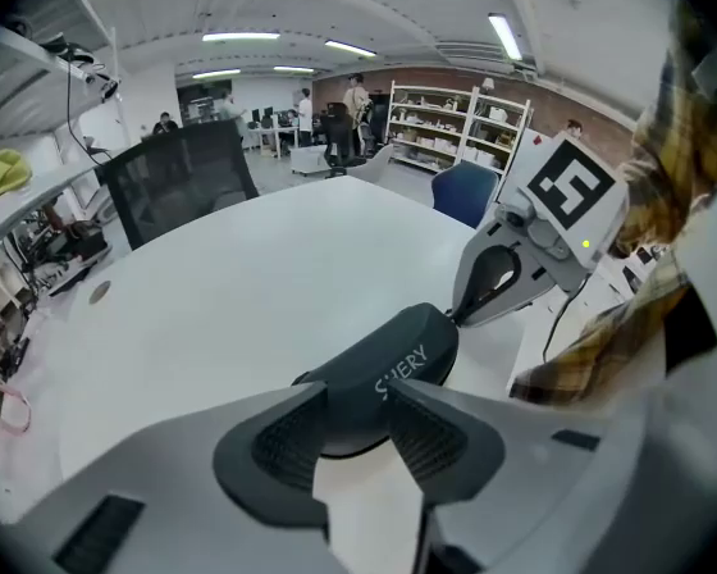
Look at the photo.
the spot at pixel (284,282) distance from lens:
25 centimeters
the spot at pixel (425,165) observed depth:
377 centimeters
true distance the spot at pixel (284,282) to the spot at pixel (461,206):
118 centimeters
